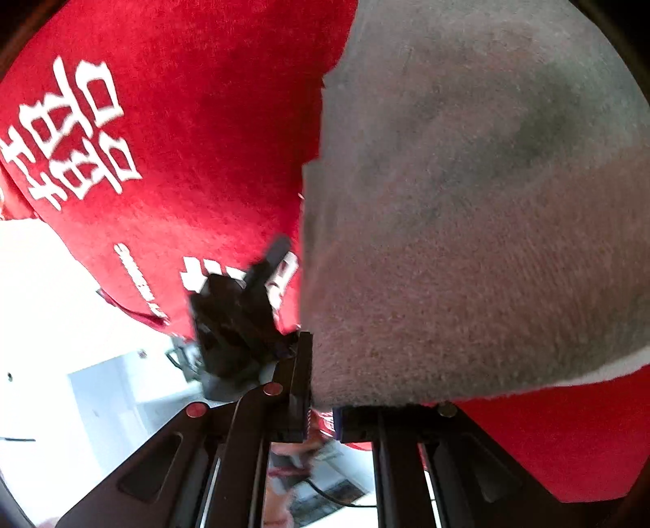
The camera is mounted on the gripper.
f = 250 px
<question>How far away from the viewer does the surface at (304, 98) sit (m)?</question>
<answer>Roughly 0.198 metres.</answer>
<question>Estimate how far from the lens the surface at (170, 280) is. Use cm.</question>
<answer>I'd estimate 50.8 centimetres.</answer>
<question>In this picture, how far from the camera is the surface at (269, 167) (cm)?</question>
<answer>Roughly 27.0 centimetres.</answer>
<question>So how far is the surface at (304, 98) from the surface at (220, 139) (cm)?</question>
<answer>Close to 10.0 centimetres.</answer>
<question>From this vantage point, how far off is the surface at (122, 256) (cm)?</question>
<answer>That's 41.6 centimetres.</answer>
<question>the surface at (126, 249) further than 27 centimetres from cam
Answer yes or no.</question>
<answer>yes</answer>
